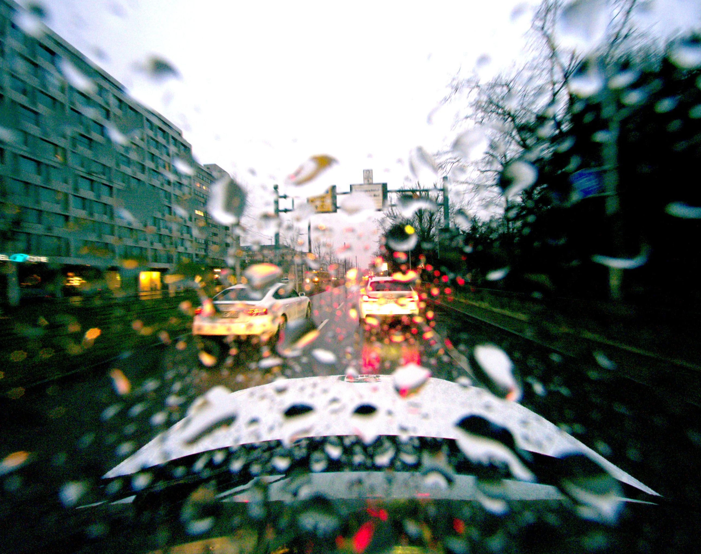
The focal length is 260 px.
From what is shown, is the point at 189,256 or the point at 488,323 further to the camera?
the point at 189,256

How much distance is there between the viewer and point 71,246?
110 feet

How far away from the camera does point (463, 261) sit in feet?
77.0

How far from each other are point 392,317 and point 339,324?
1.45 m

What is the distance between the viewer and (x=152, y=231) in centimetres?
4590

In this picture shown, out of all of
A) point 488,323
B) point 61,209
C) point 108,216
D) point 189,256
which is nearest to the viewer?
point 488,323

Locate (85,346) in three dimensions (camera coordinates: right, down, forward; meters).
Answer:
(-6.15, 1.58, 5.96)

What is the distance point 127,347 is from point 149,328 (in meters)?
2.92

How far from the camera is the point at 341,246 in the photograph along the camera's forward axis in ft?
56.0

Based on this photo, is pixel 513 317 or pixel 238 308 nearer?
pixel 238 308

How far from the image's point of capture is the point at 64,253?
32597 millimetres

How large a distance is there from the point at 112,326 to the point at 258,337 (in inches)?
271

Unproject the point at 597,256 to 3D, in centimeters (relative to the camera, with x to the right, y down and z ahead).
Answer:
(639, -49, 692)

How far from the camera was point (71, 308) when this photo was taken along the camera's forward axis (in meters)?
15.5

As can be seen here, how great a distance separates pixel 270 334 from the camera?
5.26m

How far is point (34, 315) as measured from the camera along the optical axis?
1209 cm

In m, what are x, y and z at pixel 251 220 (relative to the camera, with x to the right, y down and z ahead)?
(-4.86, -2.53, 12.31)

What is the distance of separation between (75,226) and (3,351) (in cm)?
4100

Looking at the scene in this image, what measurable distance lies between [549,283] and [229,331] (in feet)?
36.2

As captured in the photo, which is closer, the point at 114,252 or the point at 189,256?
the point at 114,252

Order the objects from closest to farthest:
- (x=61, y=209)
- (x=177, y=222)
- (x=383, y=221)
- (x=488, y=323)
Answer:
(x=488, y=323), (x=383, y=221), (x=61, y=209), (x=177, y=222)

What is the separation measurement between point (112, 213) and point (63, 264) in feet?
32.1

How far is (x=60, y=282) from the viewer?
110 ft
